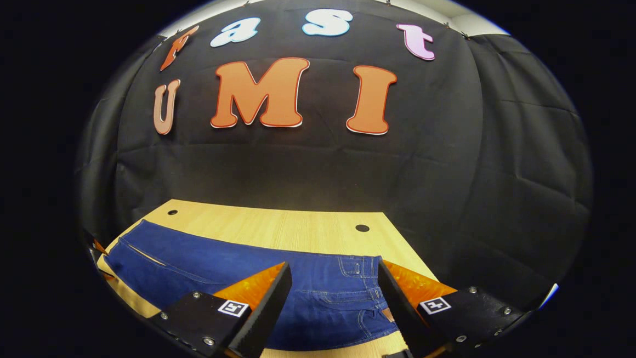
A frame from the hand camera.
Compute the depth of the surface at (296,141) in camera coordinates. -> approx. 60.2 centimetres
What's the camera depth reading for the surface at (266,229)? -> approx. 56.2 centimetres
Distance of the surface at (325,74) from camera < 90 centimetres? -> yep
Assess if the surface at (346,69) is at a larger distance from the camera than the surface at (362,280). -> yep
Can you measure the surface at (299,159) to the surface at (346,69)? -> approx. 41.8 centimetres
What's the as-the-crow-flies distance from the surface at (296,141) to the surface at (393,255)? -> approx. 52.9 centimetres
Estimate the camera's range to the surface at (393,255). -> approx. 43.6 centimetres
